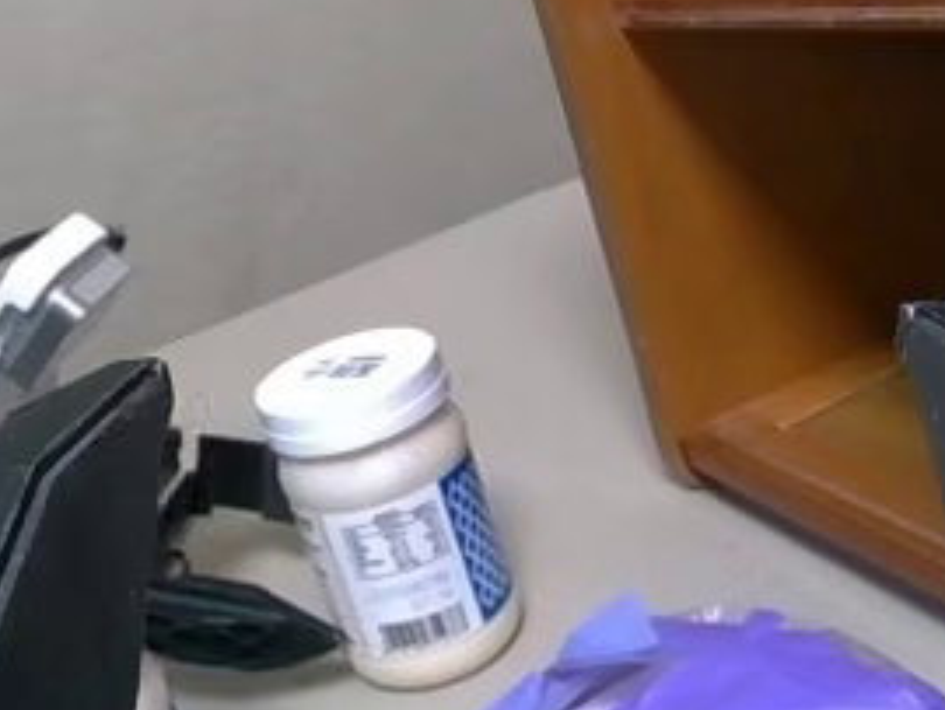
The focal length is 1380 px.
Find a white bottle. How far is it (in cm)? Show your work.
Pixel: (362, 421)
Opposite edges: (334, 339), (448, 681)
Apparent size = sqrt((448 - 334)^2 + (681 - 339)^2) = 360 px
True size: about 10.7 cm
Distance = focal length * true size / apparent size = 1380 * 10.7 / 360 = 41.0 cm
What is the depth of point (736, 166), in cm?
45.7
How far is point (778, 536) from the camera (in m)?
0.43
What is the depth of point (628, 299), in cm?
45.8
